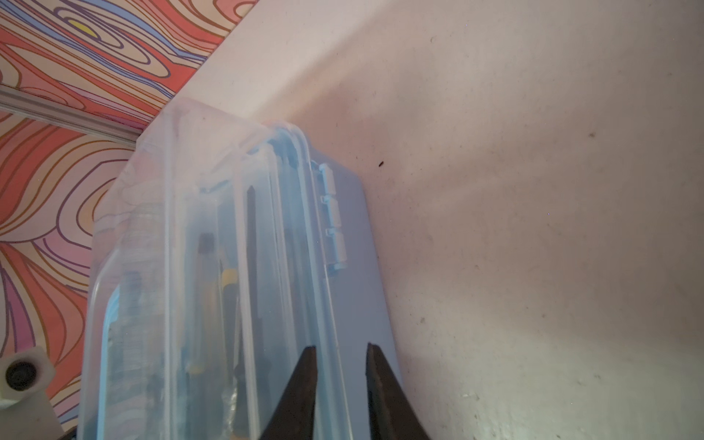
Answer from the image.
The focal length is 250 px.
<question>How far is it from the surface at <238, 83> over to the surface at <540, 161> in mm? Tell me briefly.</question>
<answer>~338 mm</answer>
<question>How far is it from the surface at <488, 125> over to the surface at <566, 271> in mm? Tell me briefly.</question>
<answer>~78 mm</answer>
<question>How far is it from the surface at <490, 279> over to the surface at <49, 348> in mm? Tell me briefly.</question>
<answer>~792 mm</answer>
